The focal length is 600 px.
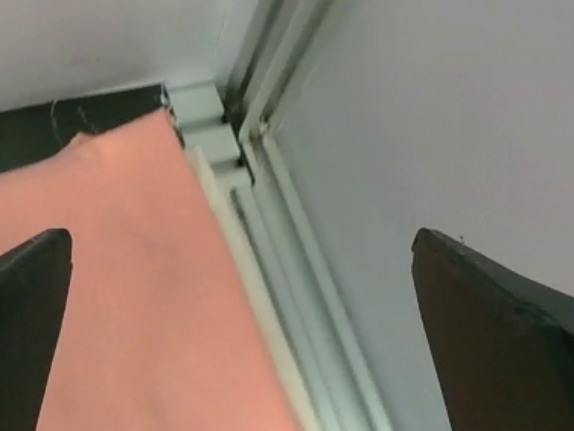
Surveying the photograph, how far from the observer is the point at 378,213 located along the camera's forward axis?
0.955ft

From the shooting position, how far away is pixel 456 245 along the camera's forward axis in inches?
5.26

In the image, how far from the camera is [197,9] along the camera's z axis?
0.286 meters

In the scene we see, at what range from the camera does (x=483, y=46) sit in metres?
0.201

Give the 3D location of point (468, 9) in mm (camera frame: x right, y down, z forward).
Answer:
(62, -70, 202)

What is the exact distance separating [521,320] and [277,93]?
0.262m

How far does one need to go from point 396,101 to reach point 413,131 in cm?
1.5

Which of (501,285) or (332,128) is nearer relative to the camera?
(501,285)

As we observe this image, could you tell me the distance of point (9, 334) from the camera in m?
0.111

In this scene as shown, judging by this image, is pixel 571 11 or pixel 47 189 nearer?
pixel 571 11

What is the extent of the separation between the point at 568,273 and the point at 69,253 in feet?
0.502

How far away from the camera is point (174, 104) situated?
0.338 metres

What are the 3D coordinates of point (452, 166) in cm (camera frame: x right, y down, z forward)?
(6.4, -1.9, 23.4)

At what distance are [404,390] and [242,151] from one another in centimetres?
16.2

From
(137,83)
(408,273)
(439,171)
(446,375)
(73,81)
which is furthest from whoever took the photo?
(137,83)

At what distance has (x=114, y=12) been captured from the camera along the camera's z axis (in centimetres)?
26.2

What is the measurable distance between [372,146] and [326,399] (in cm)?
12.5

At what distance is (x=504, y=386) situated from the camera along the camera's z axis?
10.5 centimetres

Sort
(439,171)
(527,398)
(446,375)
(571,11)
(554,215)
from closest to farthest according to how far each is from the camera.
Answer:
(527,398) → (446,375) → (571,11) → (554,215) → (439,171)

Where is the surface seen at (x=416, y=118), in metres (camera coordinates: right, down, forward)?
(0.052, -0.040, 0.244)

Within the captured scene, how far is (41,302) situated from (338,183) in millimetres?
208

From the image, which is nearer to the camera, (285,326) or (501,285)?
(501,285)

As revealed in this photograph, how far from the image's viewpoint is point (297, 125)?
1.118 feet
